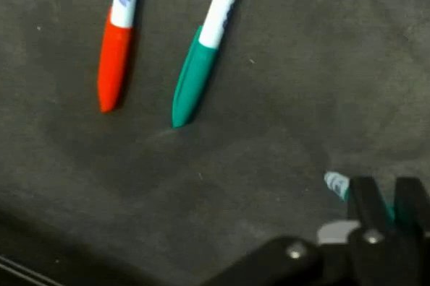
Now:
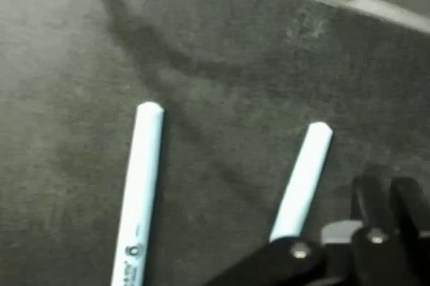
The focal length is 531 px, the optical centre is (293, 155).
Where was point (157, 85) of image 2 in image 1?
out of view
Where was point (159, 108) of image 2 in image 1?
out of view
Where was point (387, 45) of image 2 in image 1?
out of view
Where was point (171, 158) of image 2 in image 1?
out of view
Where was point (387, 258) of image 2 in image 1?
on the gripper
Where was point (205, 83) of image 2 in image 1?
out of view
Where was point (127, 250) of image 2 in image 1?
out of view
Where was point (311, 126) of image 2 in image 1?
out of view
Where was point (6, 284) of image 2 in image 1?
out of view
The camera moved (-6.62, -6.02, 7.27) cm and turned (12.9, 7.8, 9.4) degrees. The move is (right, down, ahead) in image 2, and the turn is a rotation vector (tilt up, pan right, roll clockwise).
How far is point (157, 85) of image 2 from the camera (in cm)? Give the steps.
Match in image 1: out of view, so can't triangulate
Depth by eye ≈ 17.2 cm
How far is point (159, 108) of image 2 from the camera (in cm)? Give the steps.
Match in image 1: out of view, so can't triangulate
Depth by eye ≈ 17.2 cm
